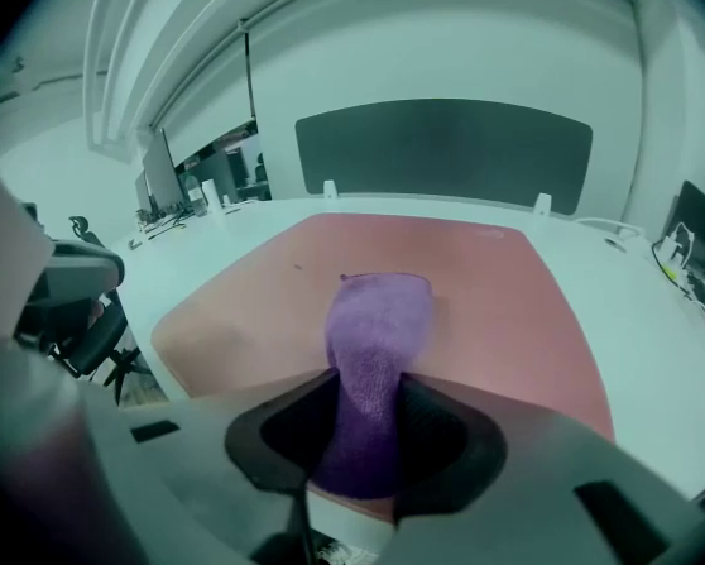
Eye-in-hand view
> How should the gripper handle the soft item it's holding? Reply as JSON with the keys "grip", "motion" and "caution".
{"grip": "pinch it firmly enough that it doesn't slip", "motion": "lift it slowly and lower it gently", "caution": "it's floppy, so keep the loose end from snagging or folding under"}
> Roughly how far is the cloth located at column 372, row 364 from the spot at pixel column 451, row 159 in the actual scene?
48.2 centimeters
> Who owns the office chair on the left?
The photo can't show who owns the chair.
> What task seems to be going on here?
A gripper seems to be picking up or moving a piece of soft fabric over a mat on a desk.
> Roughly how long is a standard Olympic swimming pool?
50 metres
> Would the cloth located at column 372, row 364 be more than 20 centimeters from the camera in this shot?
No
